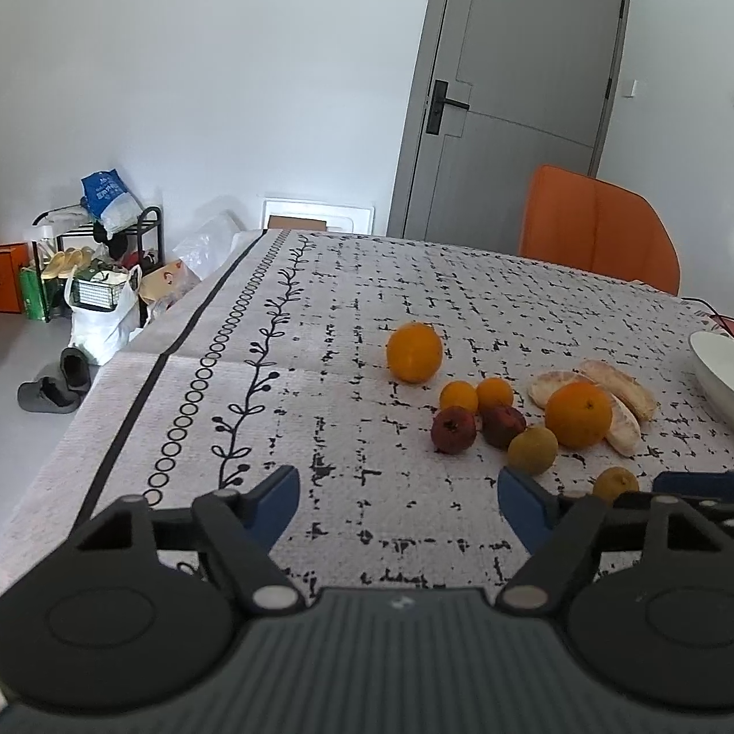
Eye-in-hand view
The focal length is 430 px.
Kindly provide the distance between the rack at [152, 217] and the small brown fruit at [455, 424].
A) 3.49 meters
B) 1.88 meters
B)
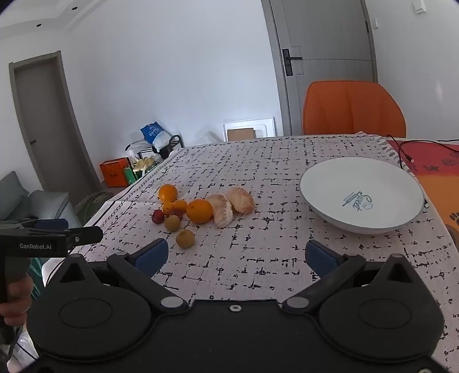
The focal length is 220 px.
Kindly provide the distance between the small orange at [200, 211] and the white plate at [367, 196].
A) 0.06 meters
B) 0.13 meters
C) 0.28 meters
C)
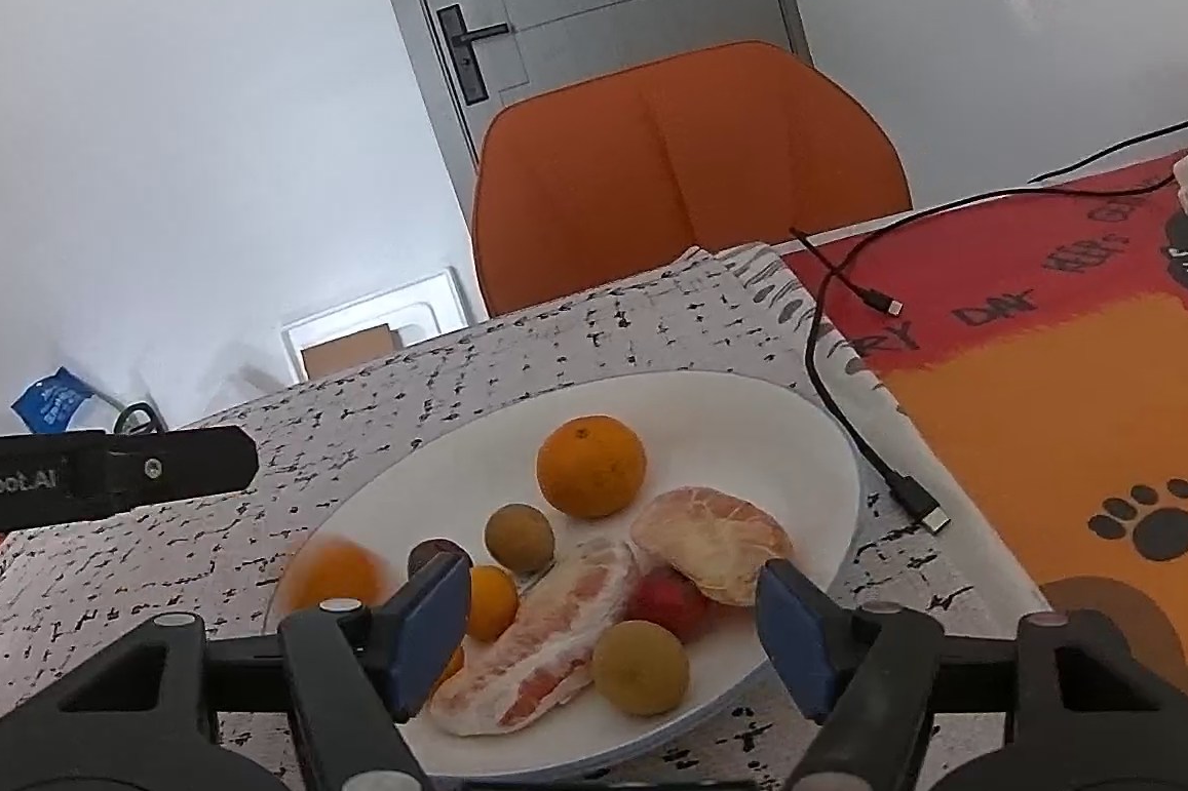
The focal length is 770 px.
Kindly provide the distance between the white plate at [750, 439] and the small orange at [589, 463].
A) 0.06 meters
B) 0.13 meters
A)
